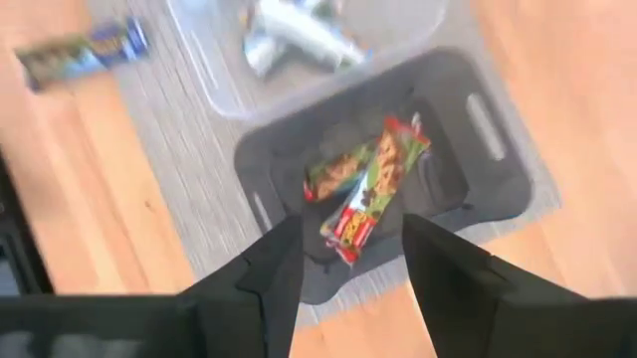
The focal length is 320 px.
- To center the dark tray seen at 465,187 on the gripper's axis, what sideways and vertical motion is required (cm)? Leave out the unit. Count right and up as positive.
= (12.9, -6.0)
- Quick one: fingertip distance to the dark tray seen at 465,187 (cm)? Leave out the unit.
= 23.4
